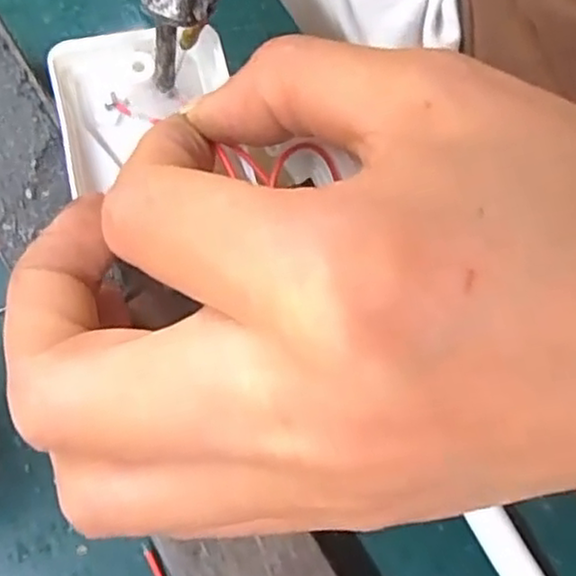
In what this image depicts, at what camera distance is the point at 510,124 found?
0.347 ft

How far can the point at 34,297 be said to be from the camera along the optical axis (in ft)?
0.379

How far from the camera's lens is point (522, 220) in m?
0.095

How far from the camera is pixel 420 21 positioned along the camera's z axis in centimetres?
38.3

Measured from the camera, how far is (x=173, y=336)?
10.7cm

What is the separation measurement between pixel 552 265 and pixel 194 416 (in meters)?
0.052

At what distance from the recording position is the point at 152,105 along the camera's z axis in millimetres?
154

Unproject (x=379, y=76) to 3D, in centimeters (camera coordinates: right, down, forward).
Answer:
(1.5, -3.6, 11.6)

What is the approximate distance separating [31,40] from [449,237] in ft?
0.487

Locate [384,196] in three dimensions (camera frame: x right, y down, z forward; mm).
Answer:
(13, -12, 93)

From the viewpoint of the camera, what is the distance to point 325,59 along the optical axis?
0.398 feet

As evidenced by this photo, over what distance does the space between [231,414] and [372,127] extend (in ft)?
0.163

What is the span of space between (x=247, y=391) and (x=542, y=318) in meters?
0.039

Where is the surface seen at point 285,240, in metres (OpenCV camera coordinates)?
(0.000, -0.006, 0.090)

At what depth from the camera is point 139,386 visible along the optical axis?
103 mm

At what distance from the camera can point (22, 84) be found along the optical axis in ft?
0.519

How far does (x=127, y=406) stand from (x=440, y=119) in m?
0.063

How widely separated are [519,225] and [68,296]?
72 millimetres
